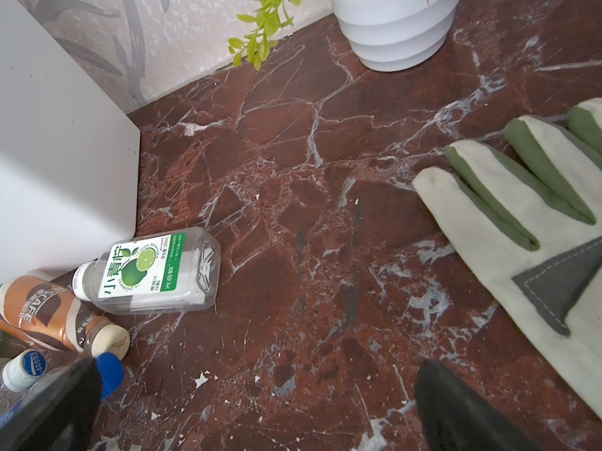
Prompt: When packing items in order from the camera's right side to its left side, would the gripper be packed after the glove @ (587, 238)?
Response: yes

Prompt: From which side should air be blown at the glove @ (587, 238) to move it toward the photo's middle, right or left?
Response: right

